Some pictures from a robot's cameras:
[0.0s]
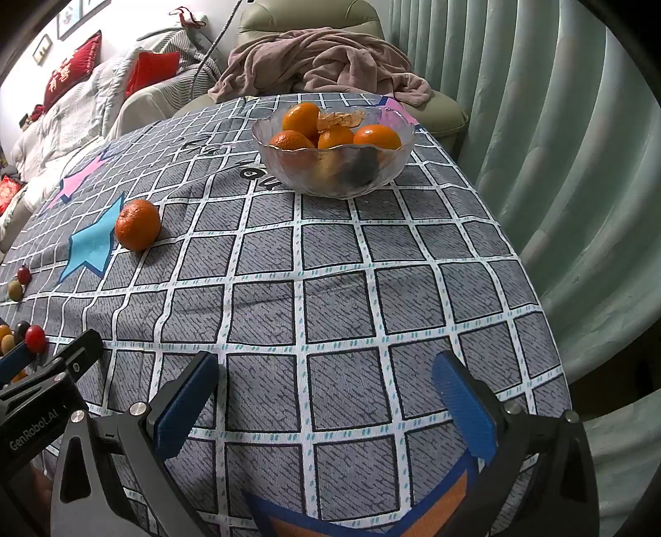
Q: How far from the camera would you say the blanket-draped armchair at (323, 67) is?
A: Close to 577 millimeters.
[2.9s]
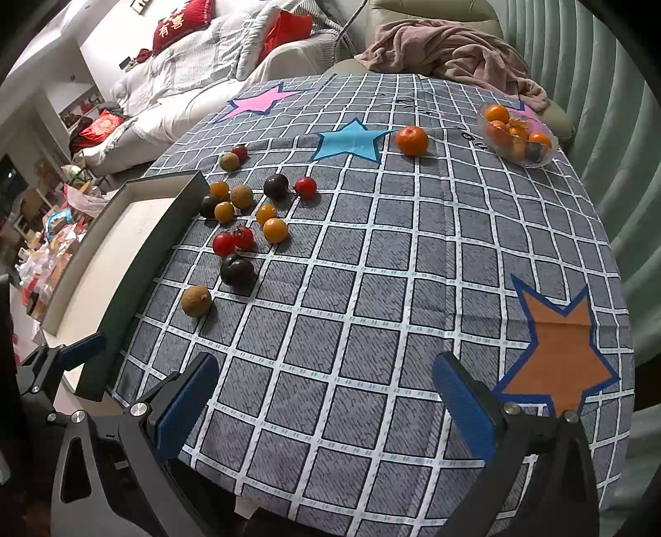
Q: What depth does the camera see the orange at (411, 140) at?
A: Estimated at 239 millimeters.
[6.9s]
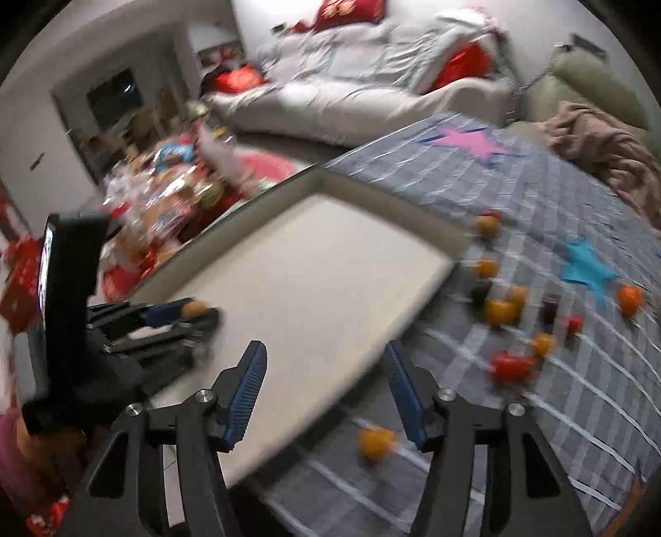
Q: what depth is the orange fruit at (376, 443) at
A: Maybe 126 millimeters.
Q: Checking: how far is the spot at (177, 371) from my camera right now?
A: Somewhere near 121 millimeters.
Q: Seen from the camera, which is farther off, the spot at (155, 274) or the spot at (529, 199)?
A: The spot at (529, 199) is further.
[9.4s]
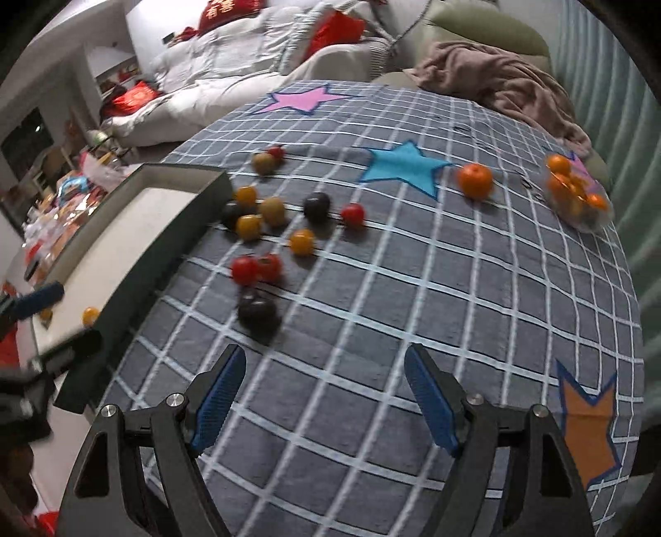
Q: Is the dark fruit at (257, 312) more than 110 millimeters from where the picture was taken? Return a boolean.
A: True
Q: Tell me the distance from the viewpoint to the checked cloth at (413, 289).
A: The checked cloth at (413, 289) sits about 172 millimeters away.
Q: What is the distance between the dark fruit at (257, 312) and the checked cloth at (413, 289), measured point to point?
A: roughly 107 millimeters
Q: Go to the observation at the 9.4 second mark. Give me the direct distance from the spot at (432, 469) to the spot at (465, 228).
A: 191 millimeters or so.
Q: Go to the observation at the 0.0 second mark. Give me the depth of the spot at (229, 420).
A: It's about 95 millimeters away.
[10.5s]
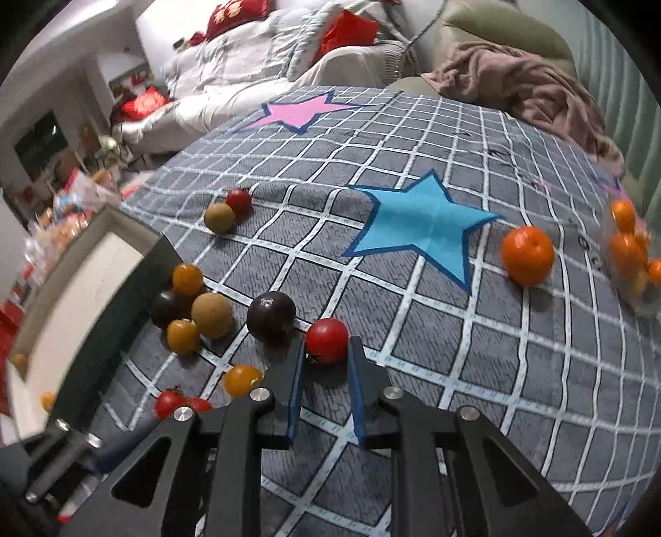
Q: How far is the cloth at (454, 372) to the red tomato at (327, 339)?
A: 69 millimeters or so.
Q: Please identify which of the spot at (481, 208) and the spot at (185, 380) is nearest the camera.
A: The nearer one is the spot at (185, 380).
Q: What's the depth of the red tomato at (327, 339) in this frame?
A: It's 115 millimeters away.
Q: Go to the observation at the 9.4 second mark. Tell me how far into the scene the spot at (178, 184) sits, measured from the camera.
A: The spot at (178, 184) sits about 278 millimeters away.
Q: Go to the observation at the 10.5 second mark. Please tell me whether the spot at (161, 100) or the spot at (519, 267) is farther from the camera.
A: The spot at (161, 100) is further.
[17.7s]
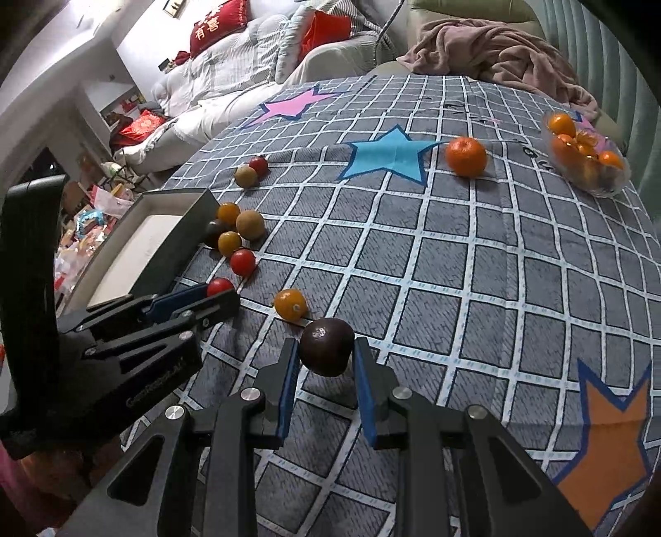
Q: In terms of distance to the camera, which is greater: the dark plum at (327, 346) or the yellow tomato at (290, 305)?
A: Farther: the yellow tomato
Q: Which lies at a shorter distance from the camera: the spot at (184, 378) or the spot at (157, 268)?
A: I'd say the spot at (184, 378).
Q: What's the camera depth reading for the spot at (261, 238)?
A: Looks like 214 millimeters.
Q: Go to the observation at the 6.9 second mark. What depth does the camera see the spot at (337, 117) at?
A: It's 1144 millimeters away.
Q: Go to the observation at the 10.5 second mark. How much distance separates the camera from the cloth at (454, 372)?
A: I'd say 113 millimeters.
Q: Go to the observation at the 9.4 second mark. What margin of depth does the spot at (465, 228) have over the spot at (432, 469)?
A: The spot at (465, 228) is farther by 91 millimeters.
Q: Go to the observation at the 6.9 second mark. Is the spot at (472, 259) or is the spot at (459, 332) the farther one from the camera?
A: It's the spot at (472, 259).
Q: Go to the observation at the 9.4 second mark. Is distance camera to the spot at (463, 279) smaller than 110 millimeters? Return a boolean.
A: False
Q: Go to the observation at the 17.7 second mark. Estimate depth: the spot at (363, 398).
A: Estimated at 80 millimeters.
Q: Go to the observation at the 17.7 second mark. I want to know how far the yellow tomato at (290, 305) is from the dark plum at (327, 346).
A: approx 49 millimeters
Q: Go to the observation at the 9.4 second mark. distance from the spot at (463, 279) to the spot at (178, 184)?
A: About 341 millimeters.
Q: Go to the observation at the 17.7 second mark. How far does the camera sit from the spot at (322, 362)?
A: It's roughly 112 millimeters from the lens.
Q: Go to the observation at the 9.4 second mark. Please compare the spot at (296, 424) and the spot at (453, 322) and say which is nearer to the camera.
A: The closer one is the spot at (296, 424).
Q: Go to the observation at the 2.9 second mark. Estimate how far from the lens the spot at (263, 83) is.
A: About 539 millimeters from the camera.
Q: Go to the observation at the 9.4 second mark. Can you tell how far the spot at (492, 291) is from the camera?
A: Close to 163 millimeters.
